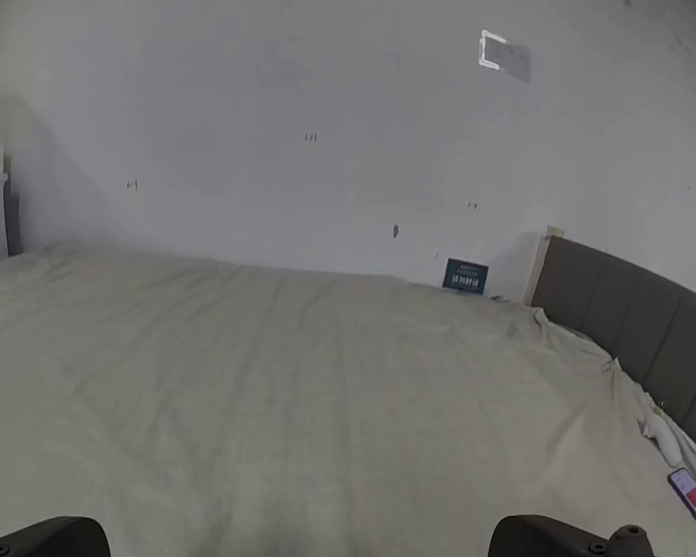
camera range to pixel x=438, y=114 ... 1134 millimeters
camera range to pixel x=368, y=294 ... 982 millimeters
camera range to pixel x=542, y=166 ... 1204 millimeters
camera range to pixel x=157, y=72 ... 993 millimeters
